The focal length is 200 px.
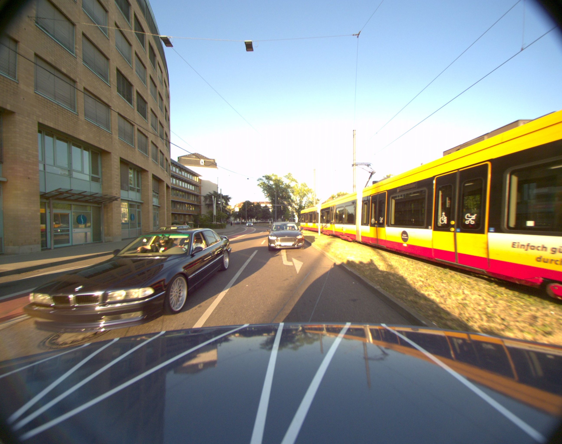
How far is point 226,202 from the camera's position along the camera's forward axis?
208 ft

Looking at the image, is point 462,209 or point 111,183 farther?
point 111,183

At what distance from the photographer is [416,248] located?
6.41 meters

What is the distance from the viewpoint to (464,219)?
5646 mm

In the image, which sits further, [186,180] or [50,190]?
[186,180]

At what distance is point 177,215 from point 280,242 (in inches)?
1958

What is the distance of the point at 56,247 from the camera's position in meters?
11.7

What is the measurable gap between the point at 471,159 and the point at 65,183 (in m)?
19.5

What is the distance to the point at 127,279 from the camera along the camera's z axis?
120 inches

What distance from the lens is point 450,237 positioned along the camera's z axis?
505cm

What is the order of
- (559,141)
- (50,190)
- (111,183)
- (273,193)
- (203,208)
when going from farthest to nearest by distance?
(273,193)
(203,208)
(111,183)
(50,190)
(559,141)

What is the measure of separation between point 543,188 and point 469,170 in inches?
102

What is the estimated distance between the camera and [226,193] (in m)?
67.8

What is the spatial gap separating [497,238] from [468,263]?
2.85 feet

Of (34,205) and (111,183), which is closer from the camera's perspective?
(34,205)

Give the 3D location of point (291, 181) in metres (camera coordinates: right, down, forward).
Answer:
(3.71, -17.02, 78.16)

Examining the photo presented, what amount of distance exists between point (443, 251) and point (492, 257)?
4.10 feet

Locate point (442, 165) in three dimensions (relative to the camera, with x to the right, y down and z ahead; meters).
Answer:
(4.38, -1.59, 5.39)

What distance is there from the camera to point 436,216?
549 centimetres

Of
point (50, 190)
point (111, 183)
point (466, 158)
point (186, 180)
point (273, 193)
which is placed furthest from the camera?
point (273, 193)

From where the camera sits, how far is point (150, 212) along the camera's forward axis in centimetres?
2079

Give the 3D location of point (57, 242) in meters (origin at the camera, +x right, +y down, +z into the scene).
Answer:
(-14.38, 1.17, 12.63)

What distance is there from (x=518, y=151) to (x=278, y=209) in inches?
2933
